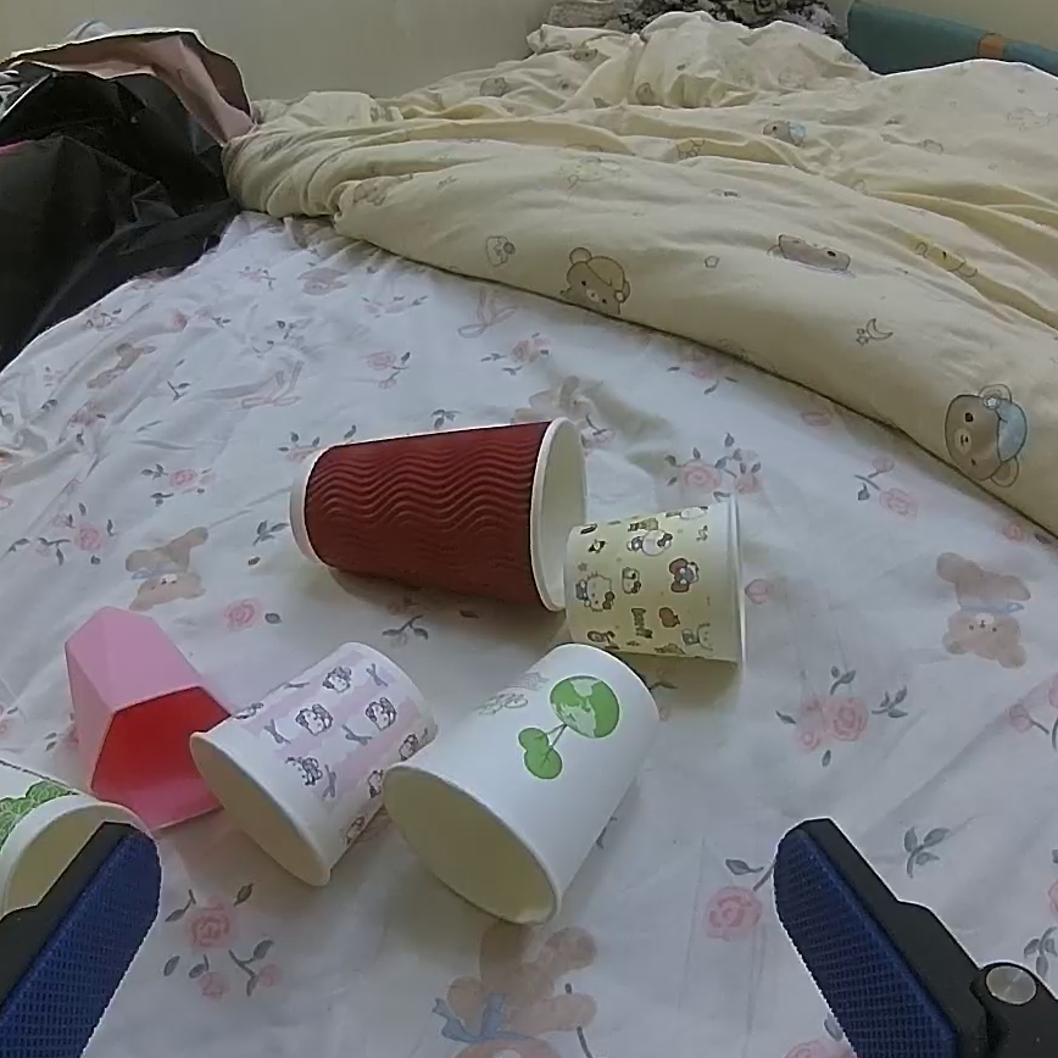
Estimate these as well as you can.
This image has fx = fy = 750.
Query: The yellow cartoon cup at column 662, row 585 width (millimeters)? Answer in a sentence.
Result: From the image, the width of the yellow cartoon cup at column 662, row 585 is estimated at 69mm.
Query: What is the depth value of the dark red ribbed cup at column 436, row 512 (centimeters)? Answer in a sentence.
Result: The dark red ribbed cup at column 436, row 512 sits 31.6cm from the camera.
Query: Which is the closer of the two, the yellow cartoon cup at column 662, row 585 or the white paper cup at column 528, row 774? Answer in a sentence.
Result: Between the yellow cartoon cup at column 662, row 585 and the white paper cup at column 528, row 774, the one more in the foreground is the white paper cup.
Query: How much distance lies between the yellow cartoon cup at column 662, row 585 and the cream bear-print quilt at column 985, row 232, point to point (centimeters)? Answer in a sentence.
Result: As the crow flies, the yellow cartoon cup at column 662, row 585 to the cream bear-print quilt at column 985, row 232 is 47.0cm.
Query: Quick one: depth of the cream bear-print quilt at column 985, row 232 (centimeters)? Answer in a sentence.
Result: The z-distance from the camera to the cream bear-print quilt at column 985, row 232 is 43.1cm.
